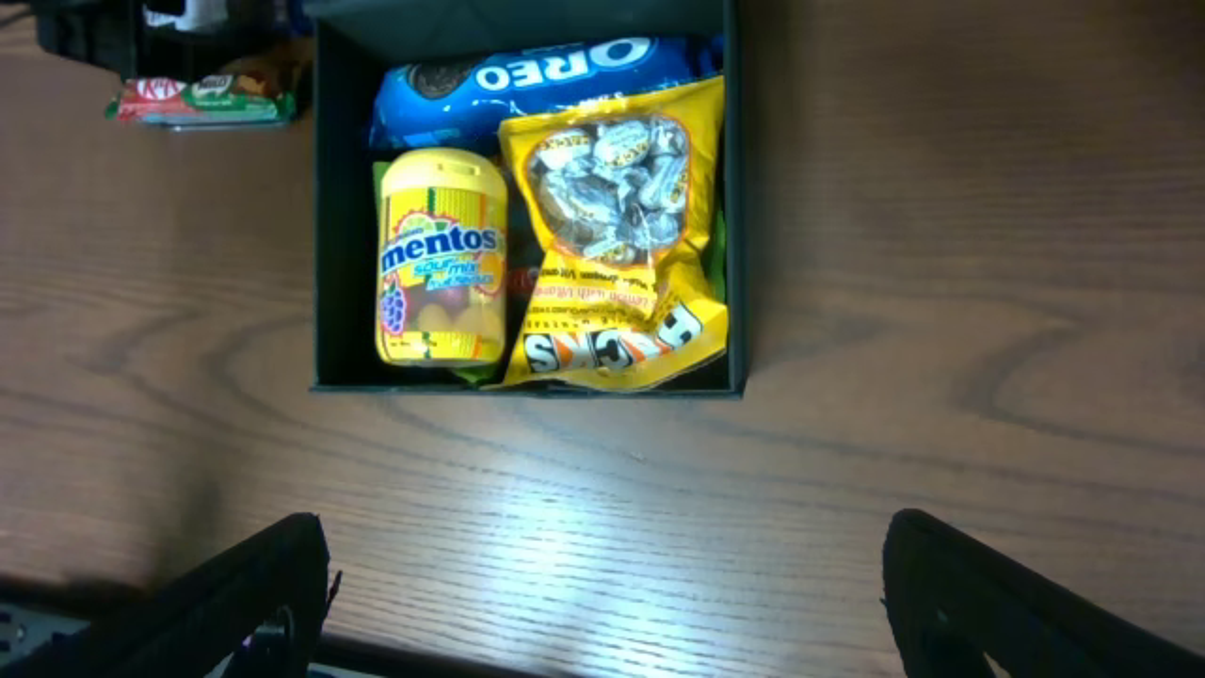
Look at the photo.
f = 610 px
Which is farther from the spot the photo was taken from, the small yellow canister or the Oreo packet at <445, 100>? The Oreo packet, I'd say.
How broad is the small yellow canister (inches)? Roughly 2.1 in.
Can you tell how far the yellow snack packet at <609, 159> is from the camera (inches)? The yellow snack packet at <609, 159> sits about 10.7 in away.
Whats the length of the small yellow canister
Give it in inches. My estimate is 3.7 in.
